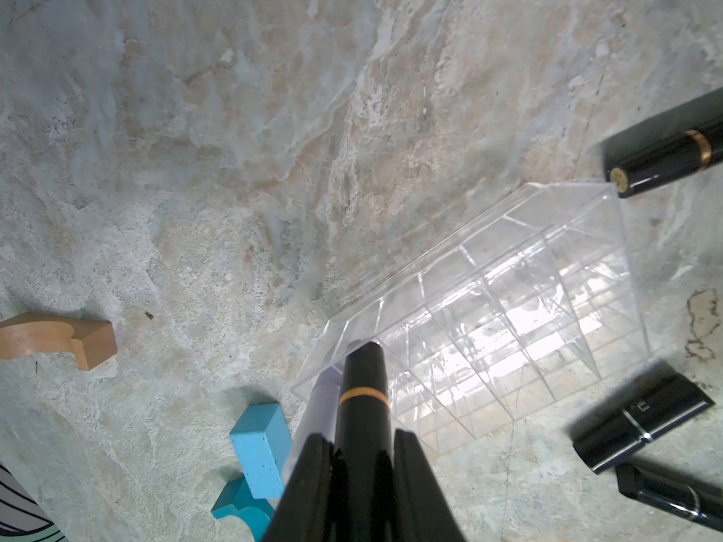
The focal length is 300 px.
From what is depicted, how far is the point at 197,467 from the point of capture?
0.263 meters

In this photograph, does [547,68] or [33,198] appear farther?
[33,198]

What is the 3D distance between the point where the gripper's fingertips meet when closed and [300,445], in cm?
4.6

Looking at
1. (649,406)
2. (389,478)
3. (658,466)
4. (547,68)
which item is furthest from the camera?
(658,466)

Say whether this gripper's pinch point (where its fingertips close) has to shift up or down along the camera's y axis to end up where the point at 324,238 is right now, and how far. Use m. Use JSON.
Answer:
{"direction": "up", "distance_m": 0.071}

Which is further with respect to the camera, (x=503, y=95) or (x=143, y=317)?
(x=143, y=317)

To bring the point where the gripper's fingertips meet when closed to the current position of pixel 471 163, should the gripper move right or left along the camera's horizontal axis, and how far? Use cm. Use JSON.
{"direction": "right", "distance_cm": 6.1}

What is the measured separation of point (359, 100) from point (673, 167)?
157mm

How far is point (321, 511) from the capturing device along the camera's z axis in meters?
0.066

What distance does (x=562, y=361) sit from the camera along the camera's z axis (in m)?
0.196

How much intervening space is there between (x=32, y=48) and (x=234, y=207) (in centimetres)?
14.4

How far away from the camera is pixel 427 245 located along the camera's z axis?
18.6 cm

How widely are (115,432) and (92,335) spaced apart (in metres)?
0.104

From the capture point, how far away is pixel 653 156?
14.7cm

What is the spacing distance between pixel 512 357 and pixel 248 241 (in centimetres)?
18.7

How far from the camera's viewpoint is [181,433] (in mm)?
254

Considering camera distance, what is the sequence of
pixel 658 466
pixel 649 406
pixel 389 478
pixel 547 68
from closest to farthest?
pixel 389 478, pixel 547 68, pixel 649 406, pixel 658 466

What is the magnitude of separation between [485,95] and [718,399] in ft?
0.750

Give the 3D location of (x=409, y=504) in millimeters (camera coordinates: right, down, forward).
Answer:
(10, 48, 66)

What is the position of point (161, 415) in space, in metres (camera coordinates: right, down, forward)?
(-0.167, 0.113, 0.251)

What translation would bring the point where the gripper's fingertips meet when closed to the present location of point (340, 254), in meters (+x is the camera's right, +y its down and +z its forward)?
(-0.013, -0.062, 0.100)

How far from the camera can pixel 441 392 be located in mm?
212

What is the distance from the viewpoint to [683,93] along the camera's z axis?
0.494ft

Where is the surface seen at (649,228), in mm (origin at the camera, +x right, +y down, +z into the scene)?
(159, -22, 169)

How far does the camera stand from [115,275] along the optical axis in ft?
0.719

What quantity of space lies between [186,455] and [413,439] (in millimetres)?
264
